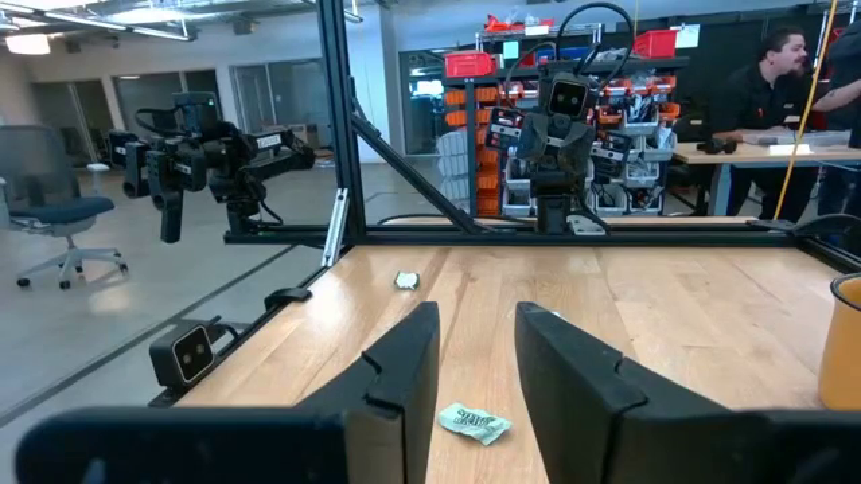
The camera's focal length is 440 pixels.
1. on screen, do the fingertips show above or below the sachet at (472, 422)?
Above
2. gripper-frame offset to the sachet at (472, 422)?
0.8 inches to the right, 7.7 inches down and 6.9 inches forward
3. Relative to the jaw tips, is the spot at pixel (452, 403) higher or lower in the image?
Lower
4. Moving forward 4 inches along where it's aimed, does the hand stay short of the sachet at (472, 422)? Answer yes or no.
Yes
